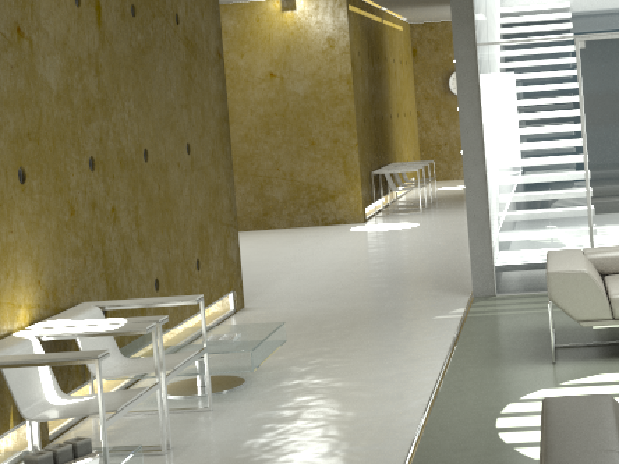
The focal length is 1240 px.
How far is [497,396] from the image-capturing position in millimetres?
6920

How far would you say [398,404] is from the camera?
274 inches

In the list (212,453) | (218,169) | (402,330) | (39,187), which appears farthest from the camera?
(218,169)

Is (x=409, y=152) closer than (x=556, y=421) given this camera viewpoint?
No

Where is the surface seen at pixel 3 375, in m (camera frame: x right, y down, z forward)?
(-1.39, 0.65, 5.93)

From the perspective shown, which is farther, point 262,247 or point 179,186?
point 262,247

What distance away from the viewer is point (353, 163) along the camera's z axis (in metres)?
17.7

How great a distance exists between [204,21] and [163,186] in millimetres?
1889

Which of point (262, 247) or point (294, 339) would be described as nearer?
point (294, 339)

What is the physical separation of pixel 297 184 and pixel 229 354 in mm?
10024

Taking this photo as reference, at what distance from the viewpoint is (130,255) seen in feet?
27.2

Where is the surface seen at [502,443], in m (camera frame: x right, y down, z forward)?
(0.93, 1.02, 5.99)

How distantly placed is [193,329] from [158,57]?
2065mm

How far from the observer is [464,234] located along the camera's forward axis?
15100 millimetres

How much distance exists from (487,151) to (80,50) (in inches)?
154

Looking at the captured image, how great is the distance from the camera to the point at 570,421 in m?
4.09

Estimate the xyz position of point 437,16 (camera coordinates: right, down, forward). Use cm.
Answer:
(245, -418, 2360)

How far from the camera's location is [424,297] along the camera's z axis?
417 inches

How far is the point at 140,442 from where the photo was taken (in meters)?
6.75

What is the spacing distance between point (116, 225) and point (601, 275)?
10.5 feet

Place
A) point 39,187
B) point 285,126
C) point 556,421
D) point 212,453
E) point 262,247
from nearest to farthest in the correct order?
point 556,421, point 212,453, point 39,187, point 262,247, point 285,126

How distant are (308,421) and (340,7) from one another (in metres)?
11.5

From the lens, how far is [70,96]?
7.42 m
